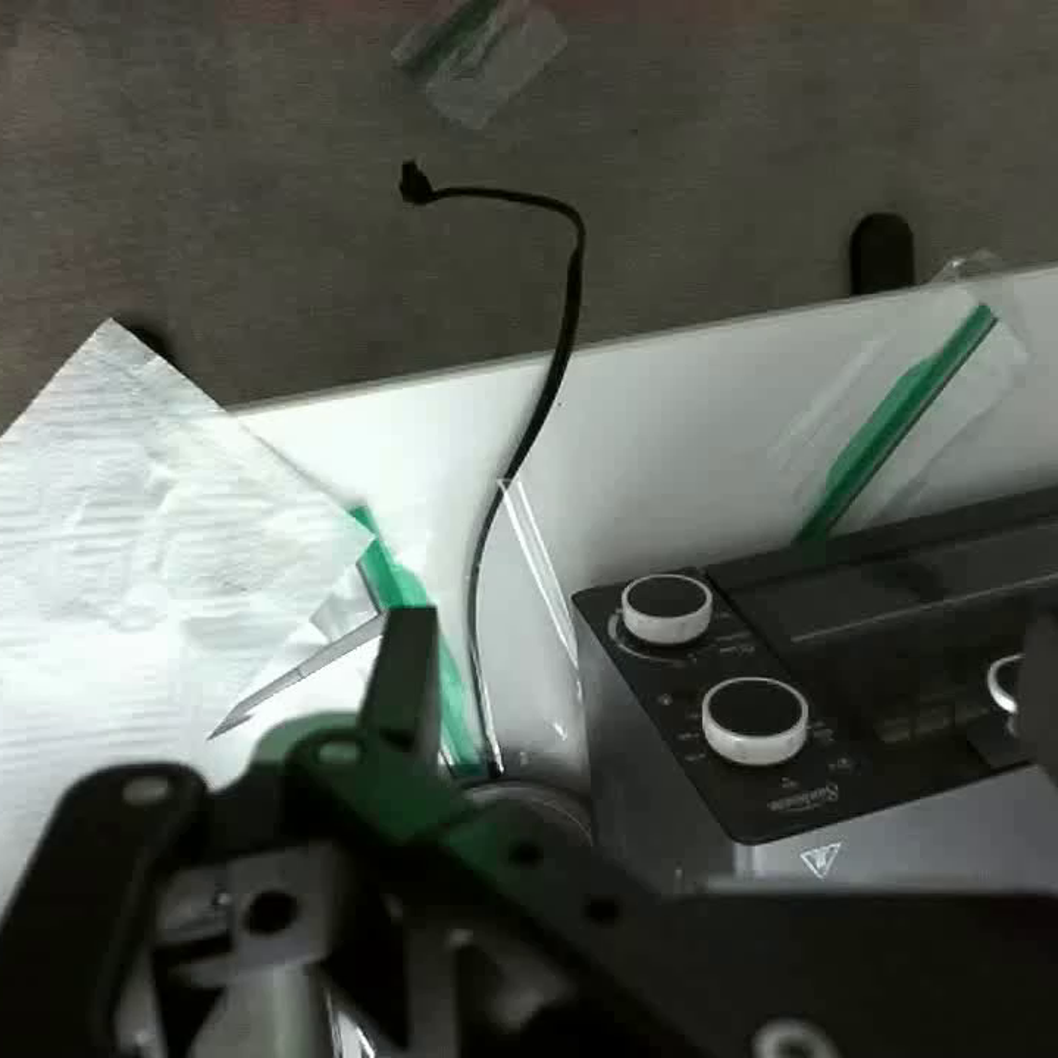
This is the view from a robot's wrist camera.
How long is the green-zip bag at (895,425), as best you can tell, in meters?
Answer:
0.143 m.
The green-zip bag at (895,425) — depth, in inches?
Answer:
23.5 in.
